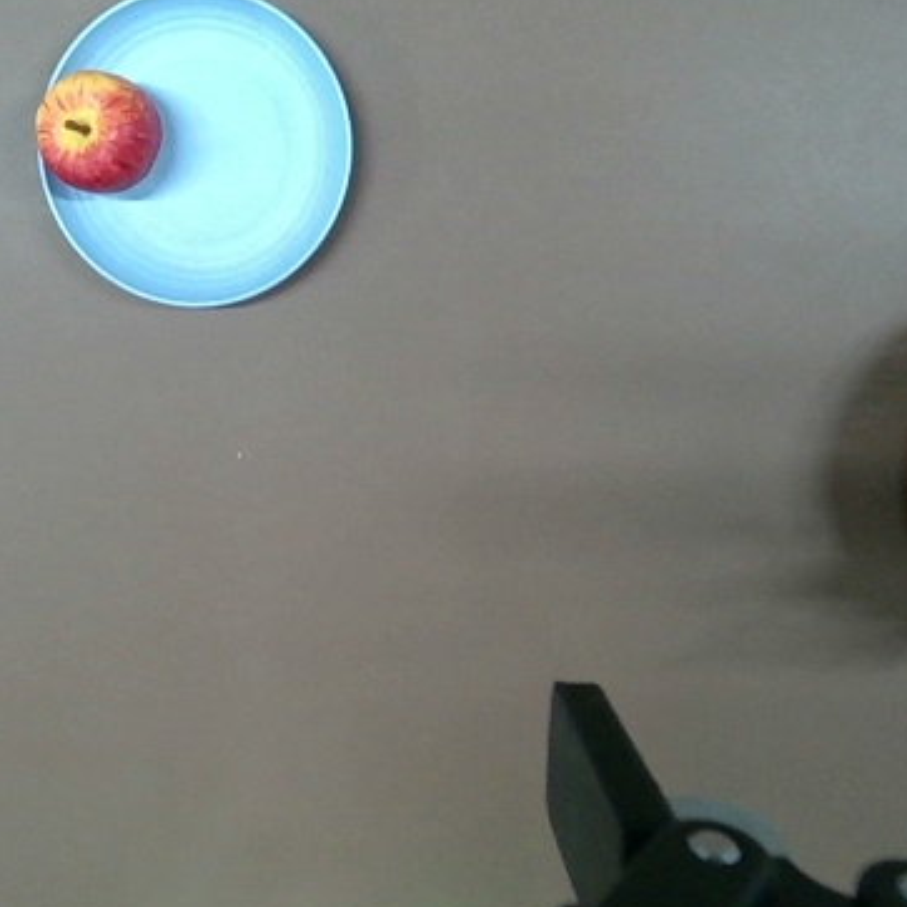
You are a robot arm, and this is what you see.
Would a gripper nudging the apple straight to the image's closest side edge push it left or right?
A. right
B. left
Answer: B
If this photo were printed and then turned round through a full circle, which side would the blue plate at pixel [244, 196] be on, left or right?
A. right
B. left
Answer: B
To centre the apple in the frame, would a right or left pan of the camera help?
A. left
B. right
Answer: A
